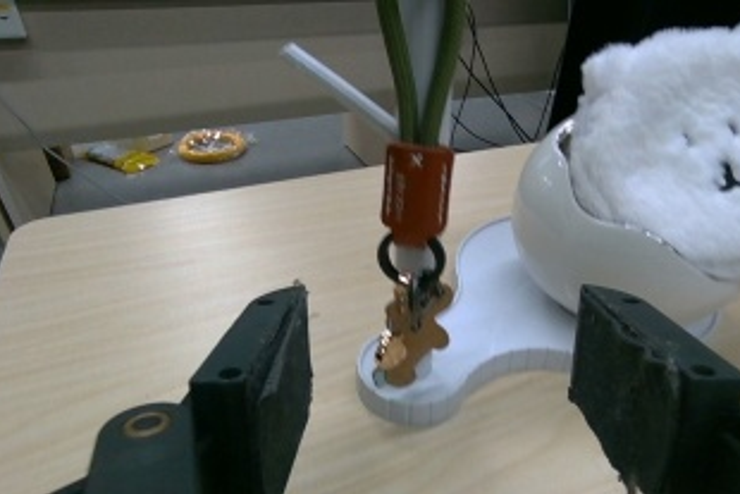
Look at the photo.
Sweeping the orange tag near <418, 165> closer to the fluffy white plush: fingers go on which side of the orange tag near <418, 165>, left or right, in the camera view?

left

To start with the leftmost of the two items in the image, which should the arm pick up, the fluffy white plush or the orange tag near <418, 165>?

the orange tag

